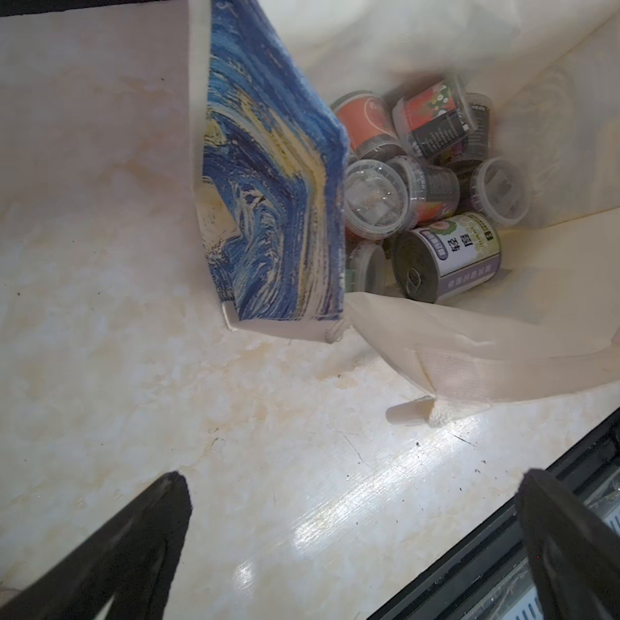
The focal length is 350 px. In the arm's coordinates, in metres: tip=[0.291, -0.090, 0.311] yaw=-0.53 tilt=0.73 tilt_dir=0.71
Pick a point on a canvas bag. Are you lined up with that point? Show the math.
Canvas bag: pixel (591, 74)
Spot straight below the gripper: (271, 409)
Offset right in the image: about 0.247 m
Offset up in the image: about 0.270 m
Image right, in the arm's axes = (cos(yaw), sin(yaw)) = (cos(-0.53), sin(-0.53)) = (0.863, -0.506)
Image up, in the arm's axes = (-sin(yaw), cos(yaw)) = (0.506, 0.863)
Move = offset right * image right + offset up * image up = 0.247 * (0.863, -0.506) + 0.270 * (0.506, 0.863) = (0.350, 0.108) m
Target = tip + move = (0.291, -0.090) + (0.350, 0.108) = (0.641, 0.018) m
Distance to move = sqrt(0.350^2 + 0.108^2) = 0.366 m
Lined up (within 0.02 m)? 0.366 >= 0.02, so no
